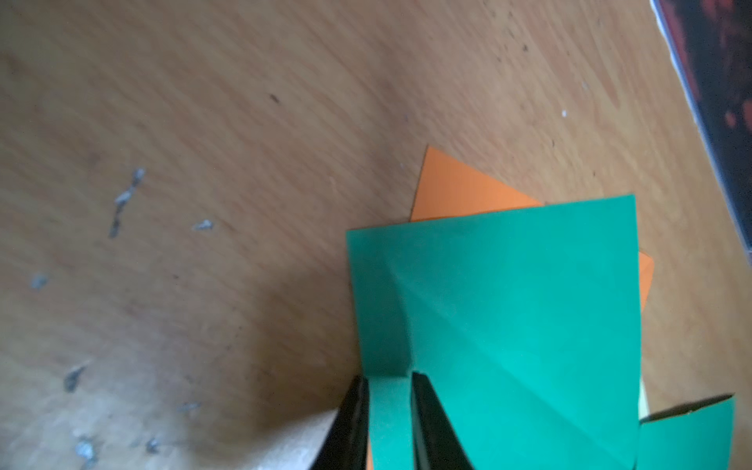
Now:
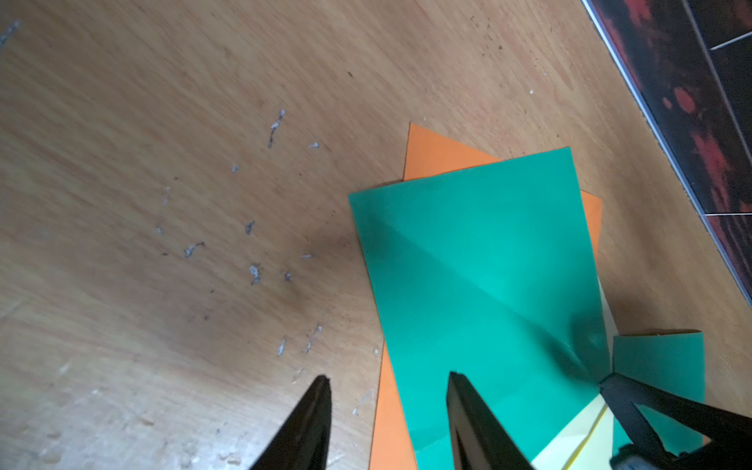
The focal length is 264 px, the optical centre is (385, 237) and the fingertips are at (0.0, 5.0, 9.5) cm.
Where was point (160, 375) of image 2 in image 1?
out of view
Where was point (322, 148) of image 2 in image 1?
[218, 228]
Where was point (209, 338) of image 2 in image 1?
out of view
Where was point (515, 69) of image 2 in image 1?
[544, 80]
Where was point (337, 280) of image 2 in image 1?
[246, 434]
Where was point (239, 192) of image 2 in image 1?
[45, 322]
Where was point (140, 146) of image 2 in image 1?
out of view
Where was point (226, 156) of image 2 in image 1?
[19, 261]
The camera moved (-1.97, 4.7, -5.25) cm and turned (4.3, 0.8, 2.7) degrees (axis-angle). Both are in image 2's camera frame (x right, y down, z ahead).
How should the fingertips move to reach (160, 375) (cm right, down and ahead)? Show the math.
In image 1: out of view, so can't triangulate
Estimated depth ≈ 10.2 cm
Right of the camera ≈ -8.7 cm
Down from the camera ≈ 5.0 cm
From the fingertips = (right, down, depth) - fingertips = (-8.7, 5.0, 10.2) - (0.0, 5.0, 9.5) = (-8.7, 0.0, 0.7) cm
Between the fingers? no
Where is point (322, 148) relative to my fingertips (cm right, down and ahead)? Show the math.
In image 1: (218, 228)
Lens distortion: small
Without the rotation = (218, 228) rotated by (-4.3, -0.8, -2.7) degrees = (213, 256)
Disparity in x = 213 - 322 = -109 px
Pixels from centre = 213 - 385 = -172 px
Depth = (focal length × move right - pixels from centre × move ahead) / disparity = (264 × (-1.97) - (-172) × (-5.25)) / (-109) = (-520.08 - 903) / (-109) = -1423.08 / (-109) = 13.1 cm
Right of the camera ≈ -3.1 cm
Down from the camera ≈ -4.1 cm
From the fingertips = (right, down, depth) - fingertips = (-3.1, -4.1, 13.1) - (0.0, 5.0, 9.5) = (-3.1, -9.1, 3.6) cm
Between the fingers? no
